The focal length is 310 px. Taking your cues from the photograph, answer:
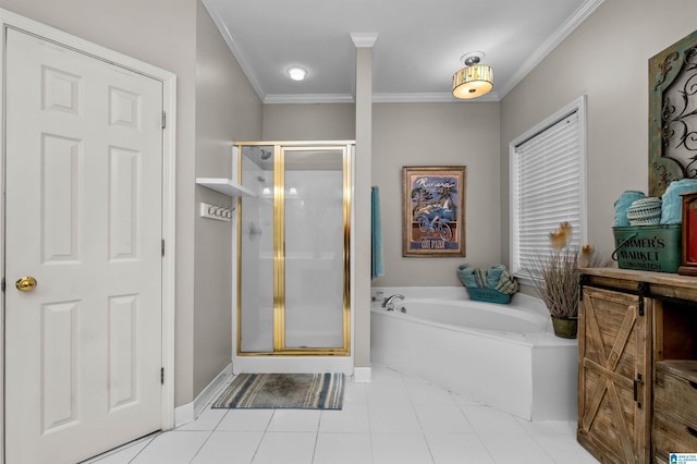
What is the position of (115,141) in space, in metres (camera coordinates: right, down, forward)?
(-1.21, -0.47, 1.62)

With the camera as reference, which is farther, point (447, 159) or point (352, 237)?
point (447, 159)

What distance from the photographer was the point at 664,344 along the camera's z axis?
4.18 feet

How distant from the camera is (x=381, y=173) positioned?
3.36 meters

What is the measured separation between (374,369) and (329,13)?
2728 mm

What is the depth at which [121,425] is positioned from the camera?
5.42ft

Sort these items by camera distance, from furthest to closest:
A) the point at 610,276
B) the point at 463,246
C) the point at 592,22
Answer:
the point at 463,246
the point at 592,22
the point at 610,276

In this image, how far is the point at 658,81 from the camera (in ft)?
5.23

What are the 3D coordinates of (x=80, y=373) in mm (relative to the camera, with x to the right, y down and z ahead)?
(-1320, 693, 1535)

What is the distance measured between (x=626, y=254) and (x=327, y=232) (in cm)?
188

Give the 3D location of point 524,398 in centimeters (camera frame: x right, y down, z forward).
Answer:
(107, 101, 190)

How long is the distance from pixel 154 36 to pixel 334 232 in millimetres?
1713

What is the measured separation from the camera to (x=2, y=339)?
1338mm

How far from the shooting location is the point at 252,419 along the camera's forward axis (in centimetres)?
191

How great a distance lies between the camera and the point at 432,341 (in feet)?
7.78

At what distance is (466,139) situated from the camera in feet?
11.0

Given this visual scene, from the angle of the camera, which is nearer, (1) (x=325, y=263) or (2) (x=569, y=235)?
(2) (x=569, y=235)

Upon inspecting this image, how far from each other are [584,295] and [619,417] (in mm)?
551

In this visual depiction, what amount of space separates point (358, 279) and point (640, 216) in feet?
5.47

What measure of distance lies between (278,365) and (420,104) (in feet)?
9.62

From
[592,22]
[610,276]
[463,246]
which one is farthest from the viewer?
[463,246]

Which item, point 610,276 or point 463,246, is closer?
point 610,276

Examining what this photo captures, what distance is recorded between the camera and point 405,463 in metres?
1.52
